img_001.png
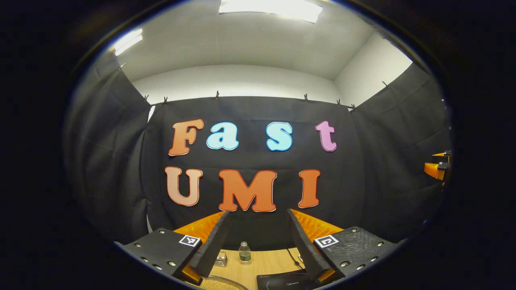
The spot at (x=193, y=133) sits seventy-five centimetres from the camera.
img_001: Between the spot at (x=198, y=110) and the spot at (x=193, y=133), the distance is twenty centimetres.
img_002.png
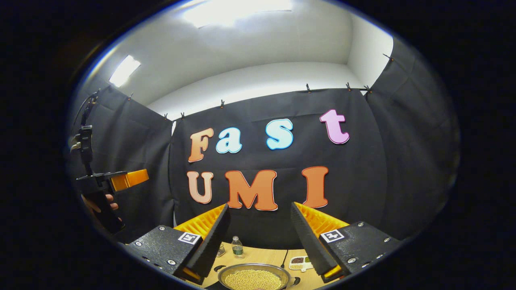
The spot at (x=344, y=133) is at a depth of seventy-seven centimetres.
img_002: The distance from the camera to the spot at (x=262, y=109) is one hundred centimetres.
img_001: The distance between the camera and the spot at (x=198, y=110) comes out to seventy-nine centimetres.
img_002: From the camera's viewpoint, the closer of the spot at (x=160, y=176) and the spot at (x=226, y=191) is the spot at (x=226, y=191).
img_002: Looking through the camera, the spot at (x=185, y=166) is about one hundred five centimetres away.
